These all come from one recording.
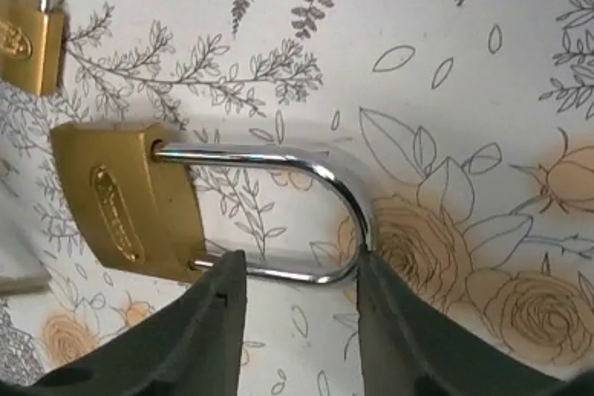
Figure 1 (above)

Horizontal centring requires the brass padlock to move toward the right.
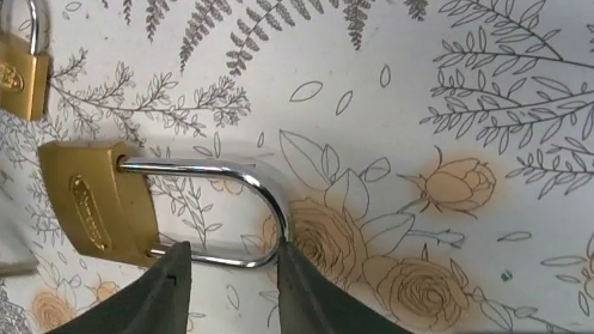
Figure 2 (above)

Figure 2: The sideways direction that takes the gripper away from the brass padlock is right.
